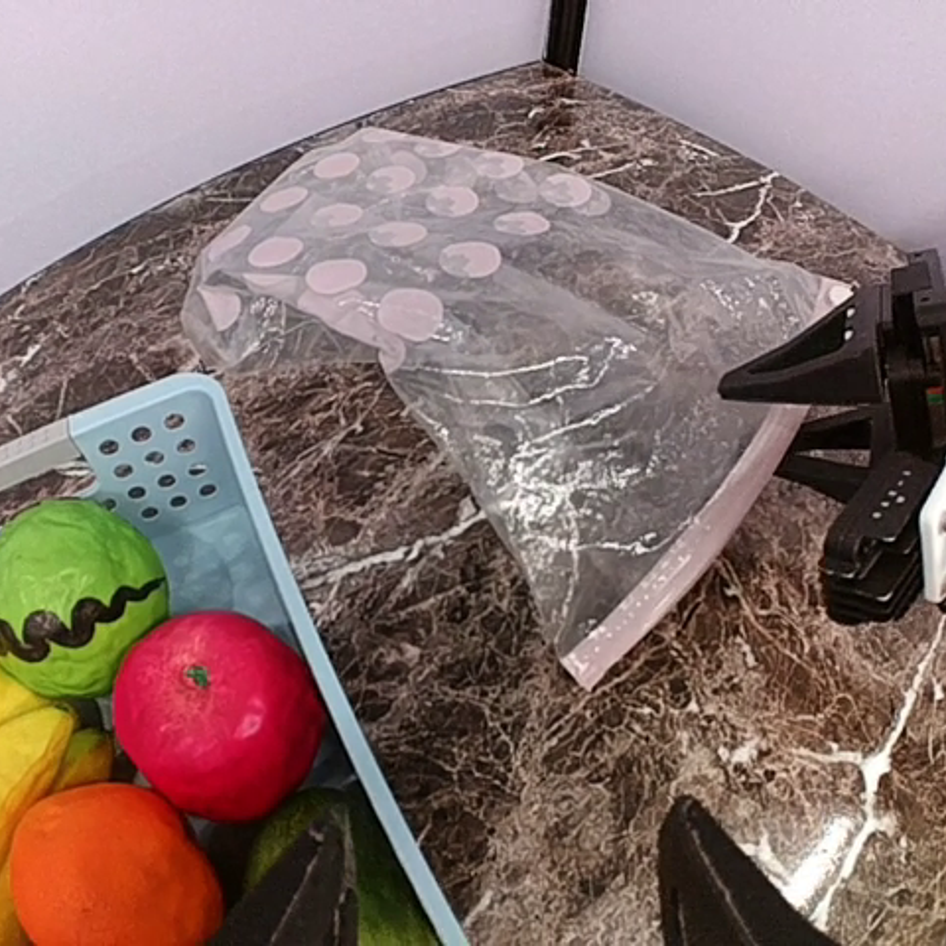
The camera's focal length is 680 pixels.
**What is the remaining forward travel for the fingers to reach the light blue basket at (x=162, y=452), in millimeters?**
~176 mm

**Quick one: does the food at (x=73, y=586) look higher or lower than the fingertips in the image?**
Higher

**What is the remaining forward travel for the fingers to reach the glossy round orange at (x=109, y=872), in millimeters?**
~29 mm

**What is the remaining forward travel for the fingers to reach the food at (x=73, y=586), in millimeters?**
~106 mm

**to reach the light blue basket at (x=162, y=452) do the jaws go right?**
No

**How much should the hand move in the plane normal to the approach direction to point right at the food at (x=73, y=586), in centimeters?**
14.9 cm left; 3.1 cm down

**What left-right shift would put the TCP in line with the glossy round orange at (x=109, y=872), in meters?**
0.116 m left

